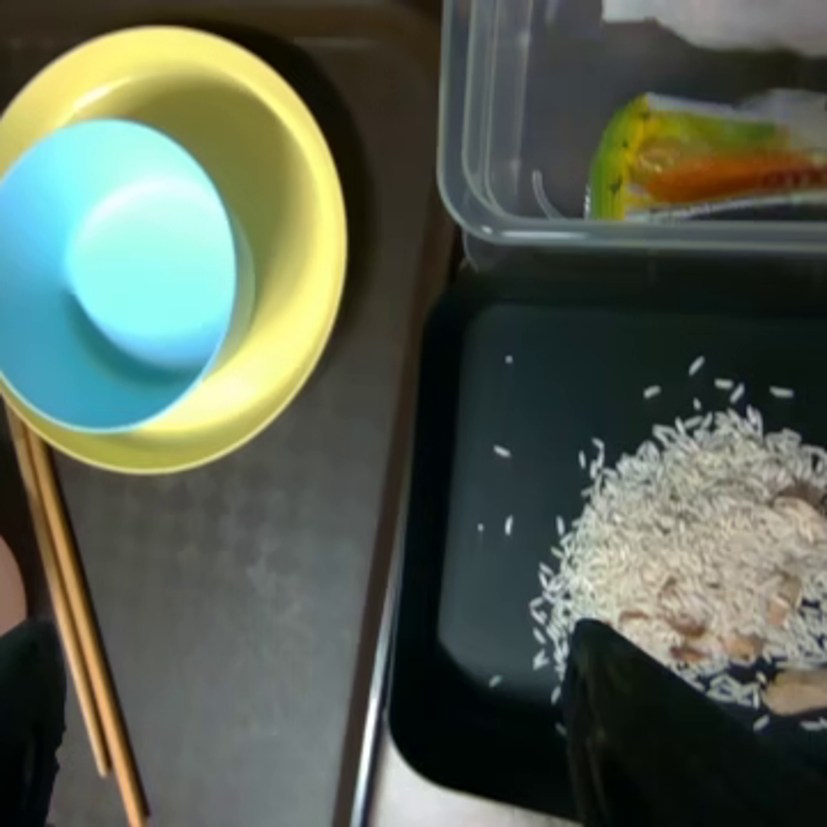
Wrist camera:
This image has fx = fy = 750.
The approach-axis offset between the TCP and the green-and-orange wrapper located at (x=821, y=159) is 16.8 cm.
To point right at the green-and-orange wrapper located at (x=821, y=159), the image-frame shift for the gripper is up.
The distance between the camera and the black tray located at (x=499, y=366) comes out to 28.8 cm.
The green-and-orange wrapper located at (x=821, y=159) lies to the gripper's right.
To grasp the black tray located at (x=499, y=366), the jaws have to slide right.
